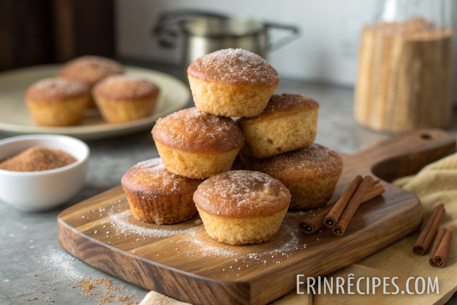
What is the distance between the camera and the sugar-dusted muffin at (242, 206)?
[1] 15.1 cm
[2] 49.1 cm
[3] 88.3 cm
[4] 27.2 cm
[2] 49.1 cm
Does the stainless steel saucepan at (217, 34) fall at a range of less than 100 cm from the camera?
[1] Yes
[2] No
[1] Yes
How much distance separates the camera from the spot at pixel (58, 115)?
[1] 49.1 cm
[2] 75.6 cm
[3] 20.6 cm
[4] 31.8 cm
[2] 75.6 cm
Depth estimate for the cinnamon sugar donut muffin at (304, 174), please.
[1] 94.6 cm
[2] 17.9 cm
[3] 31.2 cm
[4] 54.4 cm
[4] 54.4 cm
